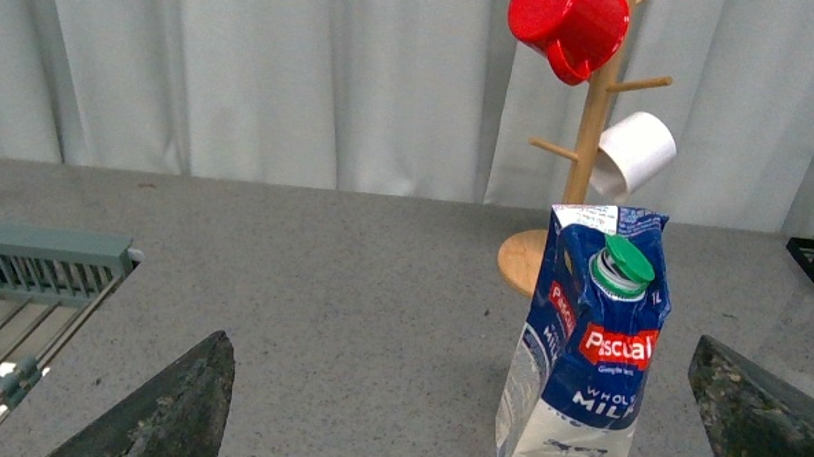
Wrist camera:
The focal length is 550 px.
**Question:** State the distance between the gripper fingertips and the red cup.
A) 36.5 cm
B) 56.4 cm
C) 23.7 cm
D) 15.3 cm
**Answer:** A)

